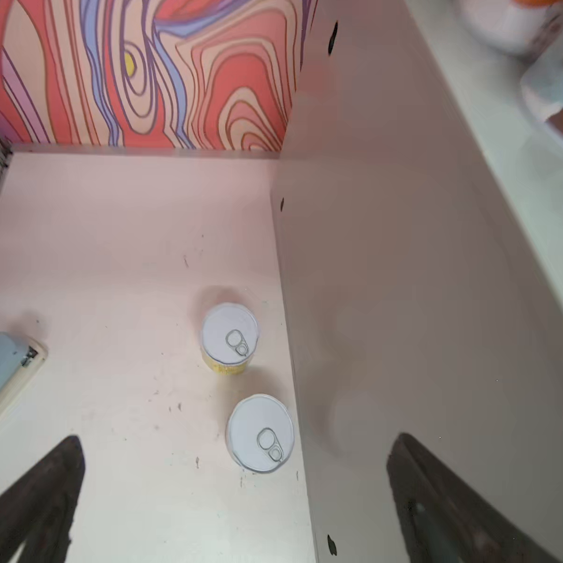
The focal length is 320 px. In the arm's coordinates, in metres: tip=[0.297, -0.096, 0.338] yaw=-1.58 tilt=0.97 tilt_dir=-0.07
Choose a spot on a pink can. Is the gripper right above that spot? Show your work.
Pink can: pixel (260, 433)
Going straight down, the gripper lands at: (205, 461)
Offset right in the image ≈ 0.058 m
Offset up in the image ≈ 0.025 m
Image right, in the arm's axes = (cos(yaw), sin(yaw)) = (cos(-1.58), sin(-1.58)) = (-0.009, -1.000)
Image up, in the arm's axes = (-sin(yaw), cos(yaw)) = (1.000, -0.009)
Move = offset right × image right + offset up × image up = 0.058 × (-0.009, -1.000) + 0.025 × (1.000, -0.009) = (0.024, -0.058) m
Target = tip + move = (0.297, -0.096) + (0.024, -0.058) = (0.321, -0.154) m
Length of the move = √(0.024² + (-0.058)²) = 0.063 m
Lined up (within 0.02 m)? 0.063 ≥ 0.02, so no
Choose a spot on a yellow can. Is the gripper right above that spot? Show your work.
Yellow can: pixel (230, 339)
Going straight down, the gripper lands at: (205, 461)
Offset right in the image ≈ 0.024 m
Offset up in the image ≈ 0.123 m
Image right, in the arm's axes = (cos(yaw), sin(yaw)) = (cos(-1.58), sin(-1.58)) = (-0.009, -1.000)
Image up, in the arm's axes = (-sin(yaw), cos(yaw)) = (1.000, -0.009)
Move = offset right × image right + offset up × image up = 0.024 × (-0.009, -1.000) + 0.123 × (1.000, -0.009) = (0.123, -0.025) m
Target = tip + move = (0.297, -0.096) + (0.123, -0.025) = (0.420, -0.121) m
Length of the move = √(0.123² + (-0.025)²) = 0.126 m
Lined up (within 0.02 m)? 0.126 ≥ 0.02, so no
